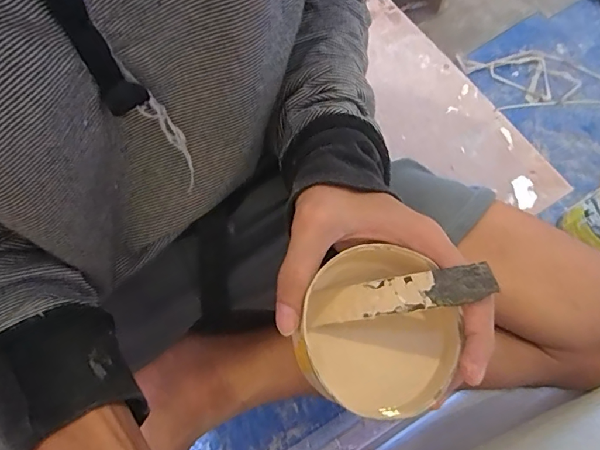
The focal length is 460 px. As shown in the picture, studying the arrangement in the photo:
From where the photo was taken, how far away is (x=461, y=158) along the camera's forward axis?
581 mm

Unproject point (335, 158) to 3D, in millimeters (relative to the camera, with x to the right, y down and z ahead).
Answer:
(22, -40, 275)

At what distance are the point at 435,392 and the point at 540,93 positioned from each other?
1320 mm

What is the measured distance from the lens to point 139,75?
0.27 meters

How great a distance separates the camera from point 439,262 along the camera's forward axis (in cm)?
23.9

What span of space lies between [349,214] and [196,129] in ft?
0.42

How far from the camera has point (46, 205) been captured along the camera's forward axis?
0.25 metres

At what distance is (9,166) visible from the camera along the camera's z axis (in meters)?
0.23

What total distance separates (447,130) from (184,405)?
1.486ft

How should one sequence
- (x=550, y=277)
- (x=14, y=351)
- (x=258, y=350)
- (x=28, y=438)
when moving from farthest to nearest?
(x=258, y=350) → (x=550, y=277) → (x=14, y=351) → (x=28, y=438)

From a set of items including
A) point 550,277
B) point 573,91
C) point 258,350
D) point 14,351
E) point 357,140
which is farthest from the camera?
point 573,91

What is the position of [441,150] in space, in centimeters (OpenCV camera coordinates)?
(18.3, -9.6, 59.2)

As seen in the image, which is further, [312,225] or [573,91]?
[573,91]

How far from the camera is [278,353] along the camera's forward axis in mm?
432

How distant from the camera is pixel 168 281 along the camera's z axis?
400 millimetres

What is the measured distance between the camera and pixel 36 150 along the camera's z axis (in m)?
0.23

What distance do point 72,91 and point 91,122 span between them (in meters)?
0.02

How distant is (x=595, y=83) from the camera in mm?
1298

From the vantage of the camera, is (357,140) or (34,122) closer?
(34,122)

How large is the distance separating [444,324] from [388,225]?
2.55 inches

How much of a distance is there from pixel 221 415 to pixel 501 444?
26.7 centimetres

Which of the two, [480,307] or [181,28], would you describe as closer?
[480,307]

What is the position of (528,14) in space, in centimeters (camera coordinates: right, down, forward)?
(70.8, -65.2, 141.6)
